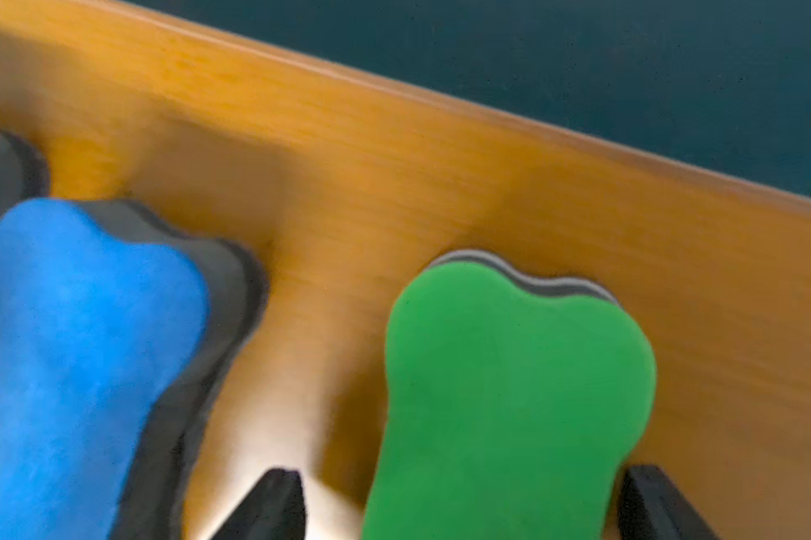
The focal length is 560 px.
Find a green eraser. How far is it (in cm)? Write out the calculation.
Location: (494, 394)
Opposite edges: (376, 475), (604, 523)
Apparent size = sqrt((604 - 376)**2 + (523 - 475)**2) = 233 px
Real size ~ 3.2 cm
Distance = focal length * real size / apparent size = 560 * 3.2 / 233 = 7.7 cm
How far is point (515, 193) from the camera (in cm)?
10.1
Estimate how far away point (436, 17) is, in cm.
24.9
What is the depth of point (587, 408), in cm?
7.8
